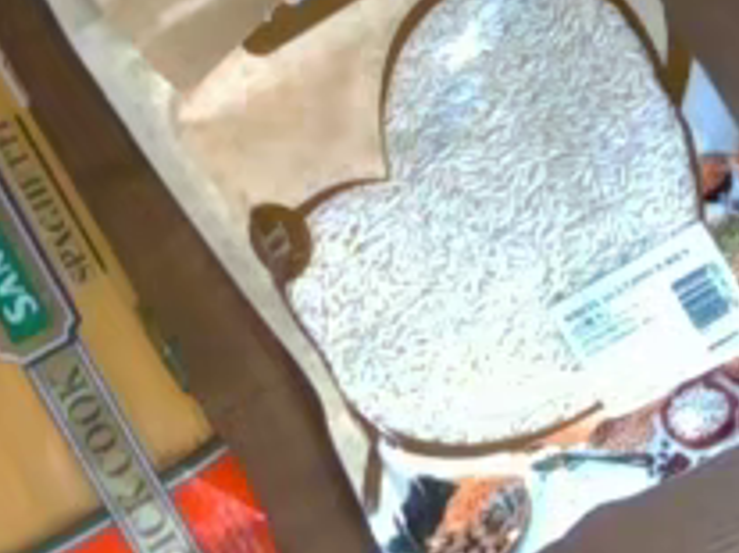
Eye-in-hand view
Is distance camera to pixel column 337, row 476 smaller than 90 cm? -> Yes.
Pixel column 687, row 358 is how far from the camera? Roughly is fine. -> 33 cm.
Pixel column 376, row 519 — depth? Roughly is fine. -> 35 cm.
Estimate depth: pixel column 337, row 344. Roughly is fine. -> 34 cm.
